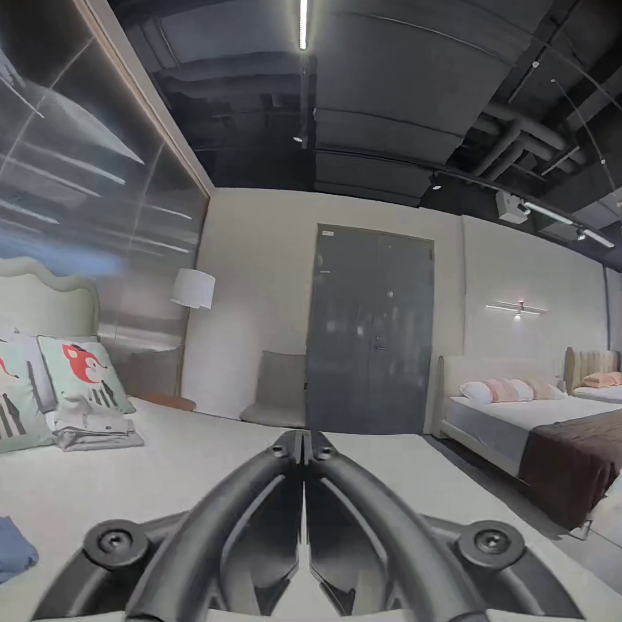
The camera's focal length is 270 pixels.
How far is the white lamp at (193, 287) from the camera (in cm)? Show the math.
True span ≈ 32.0 cm
Edges: (189, 307), (197, 270)
Span in the image = √((197 − 189)² + (307 − 270)²) = 38 px
Depth = focal length × true span ÷ span in the image = 270 × 32.0 ÷ 38 = 227.4 cm
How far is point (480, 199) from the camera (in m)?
3.118
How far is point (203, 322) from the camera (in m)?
2.880
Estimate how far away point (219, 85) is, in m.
2.123
